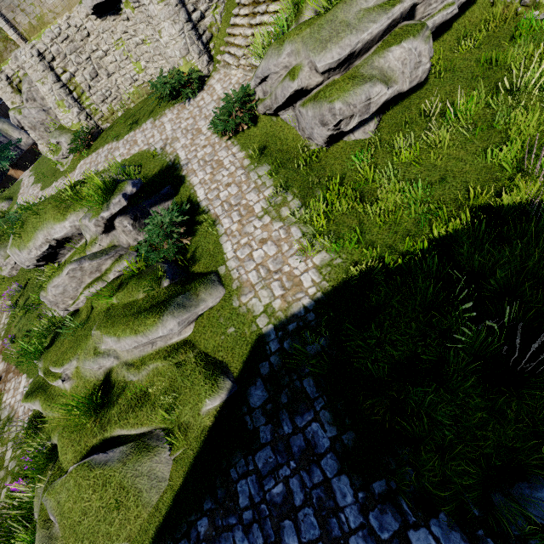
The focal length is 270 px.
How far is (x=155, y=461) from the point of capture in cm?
509

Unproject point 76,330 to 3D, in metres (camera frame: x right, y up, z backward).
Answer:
(-5.26, -1.56, -7.30)

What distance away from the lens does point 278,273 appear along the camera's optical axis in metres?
6.26

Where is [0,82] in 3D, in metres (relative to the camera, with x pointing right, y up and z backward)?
(-16.12, 11.22, -16.14)

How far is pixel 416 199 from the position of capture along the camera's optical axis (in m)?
5.59

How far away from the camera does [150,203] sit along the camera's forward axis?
344 inches

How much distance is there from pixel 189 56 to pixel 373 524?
16.5 m

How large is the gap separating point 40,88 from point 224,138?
13.3m

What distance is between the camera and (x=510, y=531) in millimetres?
2969

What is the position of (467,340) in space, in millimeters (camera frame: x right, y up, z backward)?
(2914, -1022, -4062)

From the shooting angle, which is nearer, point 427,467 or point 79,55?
point 427,467

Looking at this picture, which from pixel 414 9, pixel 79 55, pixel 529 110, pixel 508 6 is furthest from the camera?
pixel 79 55

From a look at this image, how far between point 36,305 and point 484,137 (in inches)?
739

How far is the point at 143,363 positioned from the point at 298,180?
607 centimetres

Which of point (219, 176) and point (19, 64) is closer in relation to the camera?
point (219, 176)

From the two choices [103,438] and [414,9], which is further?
[414,9]

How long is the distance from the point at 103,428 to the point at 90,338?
2110 millimetres

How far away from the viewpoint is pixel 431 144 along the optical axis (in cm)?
648

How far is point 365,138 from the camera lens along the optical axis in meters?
7.58

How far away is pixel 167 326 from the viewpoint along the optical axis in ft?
19.0

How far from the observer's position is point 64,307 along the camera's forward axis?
884cm

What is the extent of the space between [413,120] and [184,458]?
9156mm

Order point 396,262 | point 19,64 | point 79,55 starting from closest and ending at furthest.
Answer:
point 396,262 → point 79,55 → point 19,64
